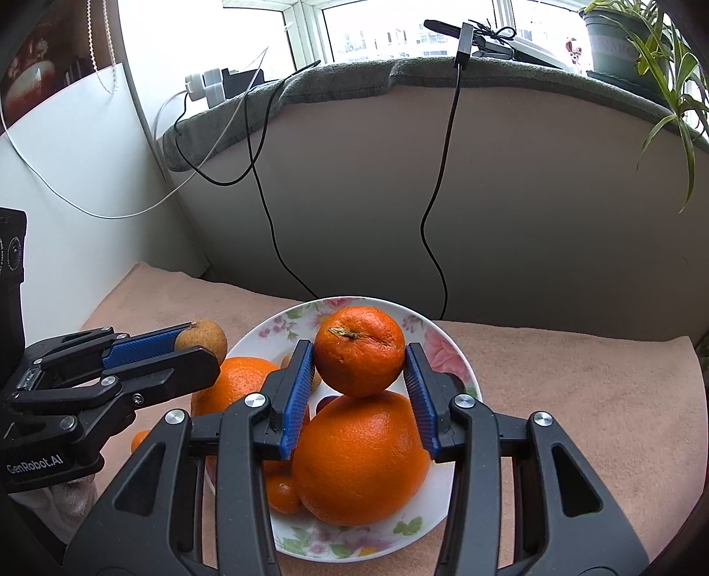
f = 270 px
Operator: dist the tiny orange fruit at column 282, row 494 to the grey wall at column 532, row 200 (centimetres)? No need to be exact.
Robot: 33
Operator: dist point column 534, row 460 to the mandarin at column 360, row 351 (centimetres)? No need to be exact.
Robot: 7
Operator: dist the plate at column 448, row 350 to point column 305, row 391 (centimetres)? No need to be exact.
Robot: 10
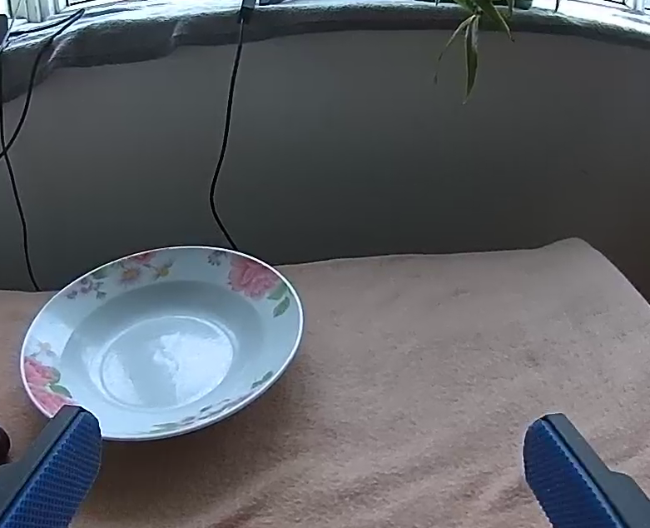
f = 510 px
Operator: dist the grey-padded windowsill at column 305, row 15 to point column 83, row 186 (centimetres)? No need to be exact.
Robot: 28
Operator: dist point column 55, row 82 to point column 330, row 20 (centimetres)? No need to be exact.
Robot: 27
Operator: dist point column 107, row 458 to point column 295, row 269 (centimetres)? No need to be exact.
Robot: 21
